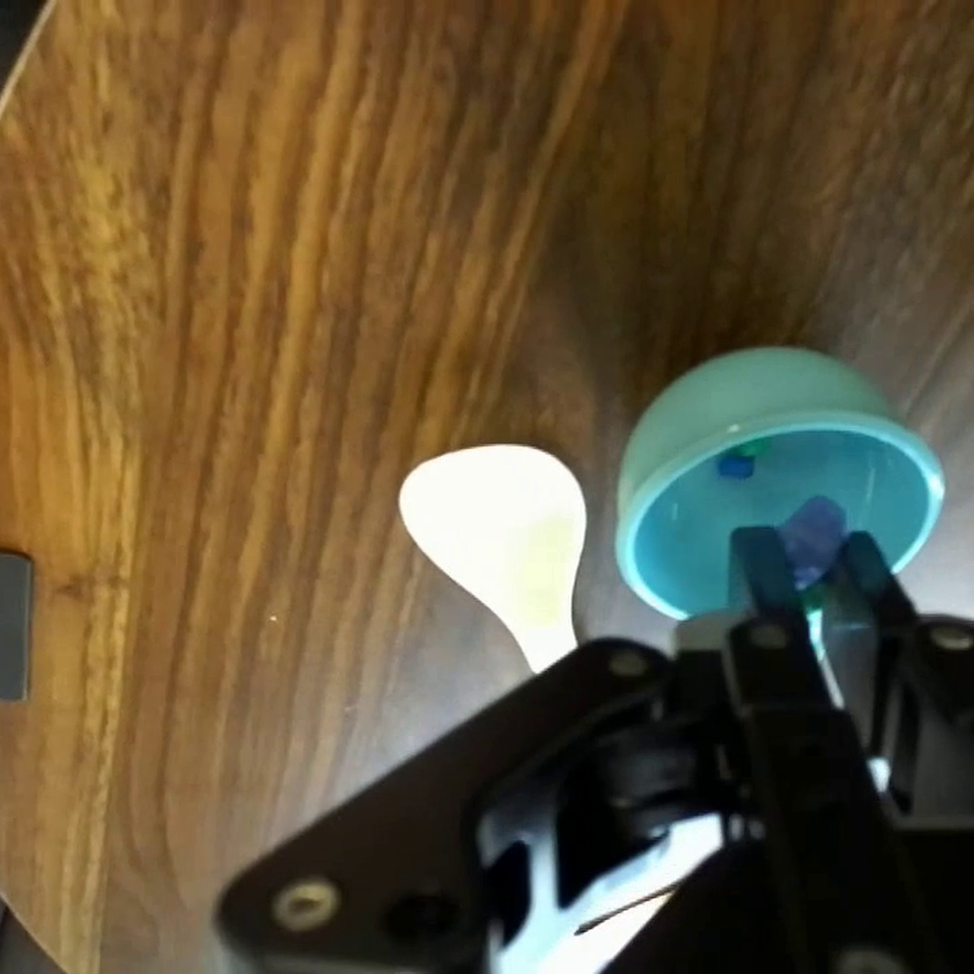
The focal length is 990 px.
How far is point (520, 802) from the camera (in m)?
0.097
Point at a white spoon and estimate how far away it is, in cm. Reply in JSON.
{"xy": [494, 509], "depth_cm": 20.7}
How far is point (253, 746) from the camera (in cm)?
26.4
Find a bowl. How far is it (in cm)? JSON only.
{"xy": [782, 407], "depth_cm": 16.4}
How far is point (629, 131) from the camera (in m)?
0.169
